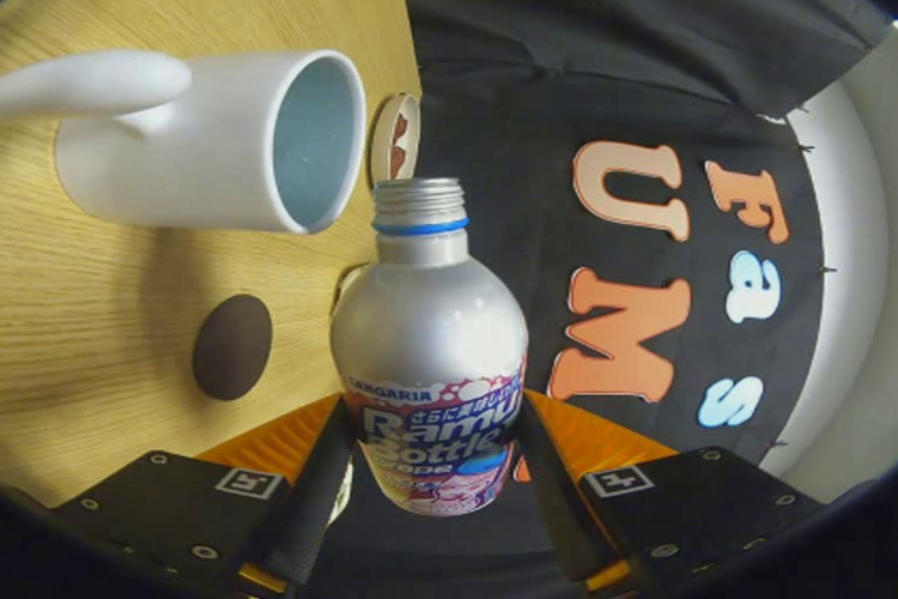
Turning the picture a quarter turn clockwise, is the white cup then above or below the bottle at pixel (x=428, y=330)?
above
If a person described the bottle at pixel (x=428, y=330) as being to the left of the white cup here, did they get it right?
no
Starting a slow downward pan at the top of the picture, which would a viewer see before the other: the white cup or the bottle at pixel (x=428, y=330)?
the white cup
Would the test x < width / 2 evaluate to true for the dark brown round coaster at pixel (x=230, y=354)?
yes
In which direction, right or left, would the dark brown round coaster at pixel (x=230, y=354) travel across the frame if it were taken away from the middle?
left
